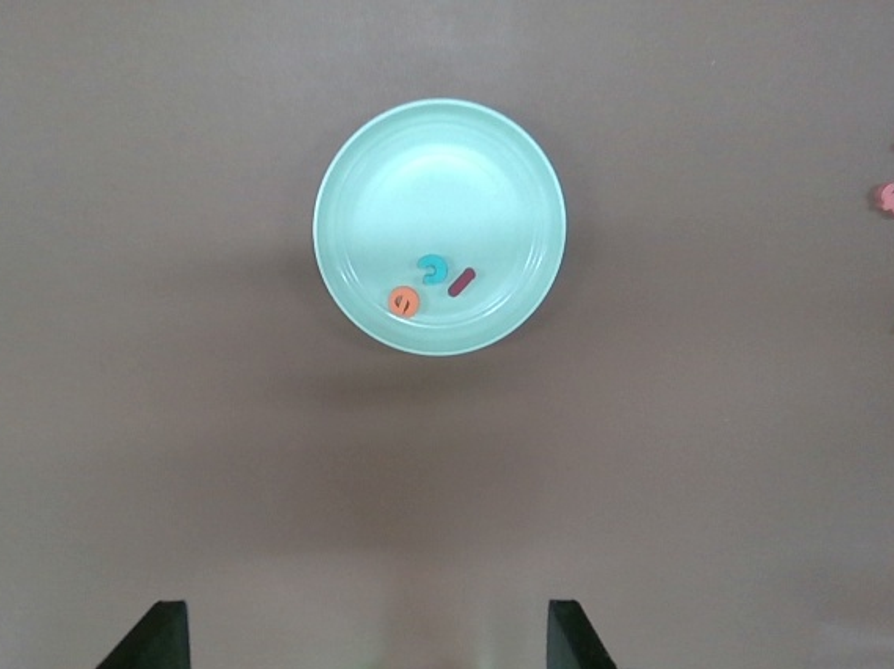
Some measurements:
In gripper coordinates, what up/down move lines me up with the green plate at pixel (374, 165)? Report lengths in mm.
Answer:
205 up
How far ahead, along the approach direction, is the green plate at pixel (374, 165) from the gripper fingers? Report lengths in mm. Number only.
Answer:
329
